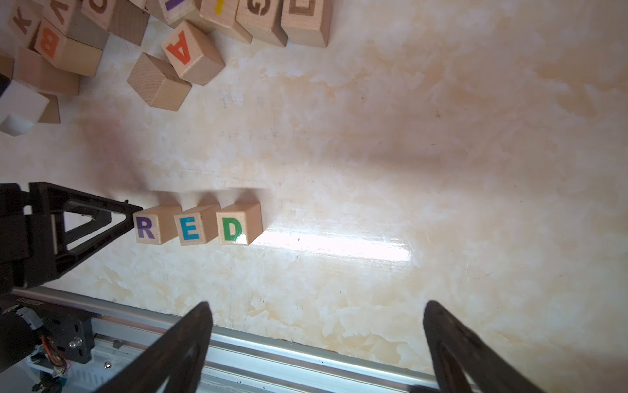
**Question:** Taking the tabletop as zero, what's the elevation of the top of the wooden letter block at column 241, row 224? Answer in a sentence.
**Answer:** It reaches 1.1 inches.

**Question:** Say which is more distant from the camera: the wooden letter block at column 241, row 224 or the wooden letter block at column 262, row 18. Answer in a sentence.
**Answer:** The wooden letter block at column 241, row 224 is further away.

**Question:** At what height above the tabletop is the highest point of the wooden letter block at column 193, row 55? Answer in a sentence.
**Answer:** It reaches 1.2 inches.

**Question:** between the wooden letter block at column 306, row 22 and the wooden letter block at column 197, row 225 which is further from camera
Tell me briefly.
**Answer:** The wooden letter block at column 197, row 225, I'd say.

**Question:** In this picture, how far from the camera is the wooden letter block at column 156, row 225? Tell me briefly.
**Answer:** 8.5 inches, roughly.

